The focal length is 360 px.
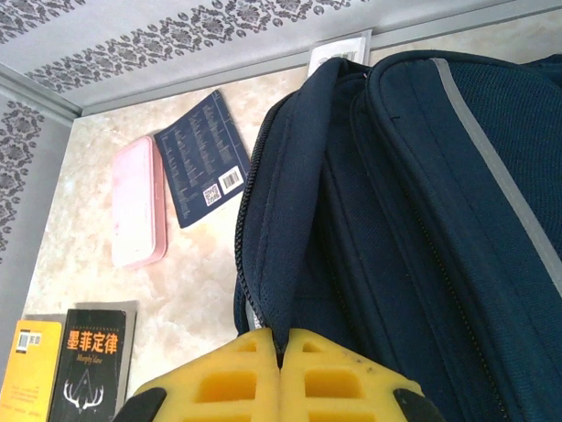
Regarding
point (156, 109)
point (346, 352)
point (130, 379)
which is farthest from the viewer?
point (156, 109)

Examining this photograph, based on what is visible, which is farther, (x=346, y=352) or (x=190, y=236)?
(x=190, y=236)

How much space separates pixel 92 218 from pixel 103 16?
325mm

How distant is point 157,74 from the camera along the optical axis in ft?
2.038

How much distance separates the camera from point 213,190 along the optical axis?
1.650ft

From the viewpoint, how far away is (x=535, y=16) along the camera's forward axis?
372 mm

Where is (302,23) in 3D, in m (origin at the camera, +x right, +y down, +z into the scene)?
(0.028, -0.249, 0.476)

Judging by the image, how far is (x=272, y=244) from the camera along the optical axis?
93 millimetres

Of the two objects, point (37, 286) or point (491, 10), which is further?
point (37, 286)

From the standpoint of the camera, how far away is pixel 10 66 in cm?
65.7

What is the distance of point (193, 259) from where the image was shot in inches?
19.70

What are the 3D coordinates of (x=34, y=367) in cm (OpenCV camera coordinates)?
(-40.3, 25.6, 57.9)

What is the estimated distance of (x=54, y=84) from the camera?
700mm

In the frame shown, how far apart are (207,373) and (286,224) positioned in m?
0.042

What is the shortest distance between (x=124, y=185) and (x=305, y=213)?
0.531 metres

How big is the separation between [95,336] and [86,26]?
18.20 inches

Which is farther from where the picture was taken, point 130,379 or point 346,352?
point 130,379

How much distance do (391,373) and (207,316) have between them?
0.427 meters

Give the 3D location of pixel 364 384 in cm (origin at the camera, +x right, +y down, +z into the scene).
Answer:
(1.5, 3.2, 6.5)

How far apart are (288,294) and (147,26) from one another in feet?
1.800

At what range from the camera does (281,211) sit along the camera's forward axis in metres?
0.098

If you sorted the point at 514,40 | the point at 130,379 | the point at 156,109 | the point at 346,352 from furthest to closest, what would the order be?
the point at 156,109, the point at 130,379, the point at 514,40, the point at 346,352

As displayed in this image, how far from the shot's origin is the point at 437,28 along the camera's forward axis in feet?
1.380
